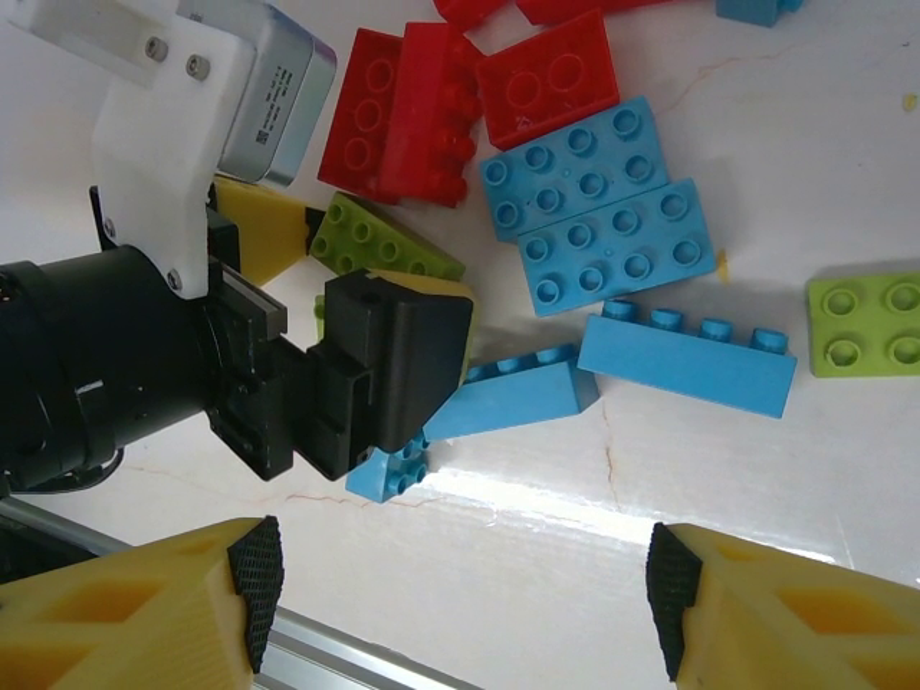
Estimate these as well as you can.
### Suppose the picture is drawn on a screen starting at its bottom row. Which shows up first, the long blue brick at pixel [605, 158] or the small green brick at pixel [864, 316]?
the small green brick

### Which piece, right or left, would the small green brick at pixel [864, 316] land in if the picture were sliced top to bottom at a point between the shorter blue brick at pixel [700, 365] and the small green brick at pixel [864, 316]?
right

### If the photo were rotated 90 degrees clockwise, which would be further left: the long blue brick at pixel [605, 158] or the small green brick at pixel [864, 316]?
the small green brick

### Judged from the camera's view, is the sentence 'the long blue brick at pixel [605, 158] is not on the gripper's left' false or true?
true

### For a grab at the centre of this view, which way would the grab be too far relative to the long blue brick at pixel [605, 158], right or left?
left

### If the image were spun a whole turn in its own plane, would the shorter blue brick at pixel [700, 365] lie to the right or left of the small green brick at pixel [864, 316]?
left

